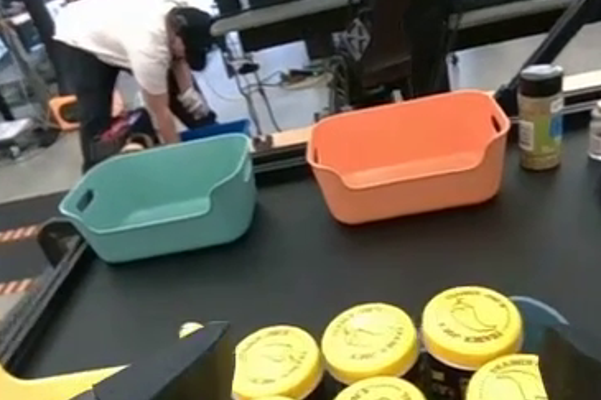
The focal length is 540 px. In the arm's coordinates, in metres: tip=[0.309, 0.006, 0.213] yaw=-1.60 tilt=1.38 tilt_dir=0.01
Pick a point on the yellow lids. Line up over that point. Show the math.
Yellow lids: at (379, 397)
Where the gripper would land: below the picture
Offset right in the picture ≈ -0.016 m
Offset up in the picture ≈ 0.094 m
Picture right, in the arm's axes = (cos(yaw), sin(yaw)) = (cos(-1.60), sin(-1.60)) = (-0.029, -1.000)
Picture up, in the arm's axes = (-sin(yaw), cos(yaw)) = (1.000, -0.029)
Move = offset right * picture right + offset up * picture up = -0.016 * (-0.029, -1.000) + 0.094 * (1.000, -0.029) = (0.094, 0.013) m
Goal = tip + move = (0.309, 0.006) + (0.094, 0.013) = (0.403, 0.019) m
Length of the move = sqrt(0.094^2 + 0.013^2) = 0.095 m
Lined up to begin with (within 0.02 m)? 0.095 >= 0.02, so no
